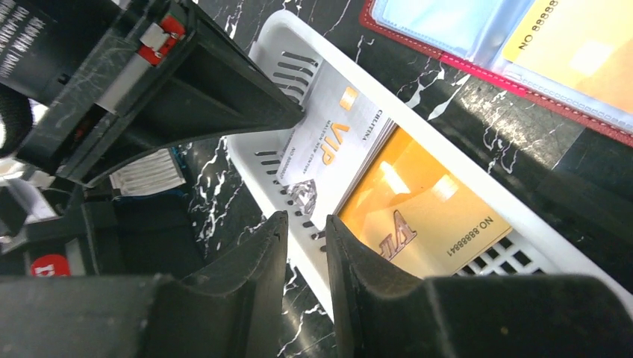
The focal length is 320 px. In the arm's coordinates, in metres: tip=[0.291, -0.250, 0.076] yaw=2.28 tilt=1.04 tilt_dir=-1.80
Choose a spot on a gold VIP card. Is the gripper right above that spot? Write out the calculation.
Gold VIP card: at (412, 212)
Where the gripper would land: (358, 209)
Error right in the picture ≈ 0.032 m
Error up in the picture ≈ 0.002 m
Picture right, in the arm's axes = (cos(yaw), sin(yaw)) = (cos(2.28), sin(2.28)) = (-0.651, 0.759)
Picture up, in the arm's axes = (-sin(yaw), cos(yaw)) = (-0.759, -0.651)
Move = error right × picture right + error up × picture up = 0.032 × (-0.651, 0.759) + 0.002 × (-0.759, -0.651) = (-0.022, 0.023) m
Goal = tip + move = (0.291, -0.250) + (-0.022, 0.023) = (0.269, -0.227) m
Length of the move = √((-0.022)² + 0.023²) = 0.032 m
Lined up (within 0.02 m)? 0.032 ≥ 0.02, so no
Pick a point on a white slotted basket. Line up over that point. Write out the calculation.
White slotted basket: at (291, 50)
Where the gripper would land: (358, 209)
Error right in the picture ≈ -0.051 m
Error up in the picture ≈ 0.094 m
Picture right, in the arm's axes = (cos(yaw), sin(yaw)) = (cos(2.28), sin(2.28)) = (-0.651, 0.759)
Picture up, in the arm's axes = (-sin(yaw), cos(yaw)) = (-0.759, -0.651)
Move = error right × picture right + error up × picture up = -0.051 × (-0.651, 0.759) + 0.094 × (-0.759, -0.651) = (-0.038, -0.100) m
Goal = tip + move = (0.291, -0.250) + (-0.038, -0.100) = (0.253, -0.350) m
Length of the move = √((-0.038)² + (-0.100)²) = 0.107 m
Lined up already (within 0.02 m)? 0.107 ≥ 0.02, so no
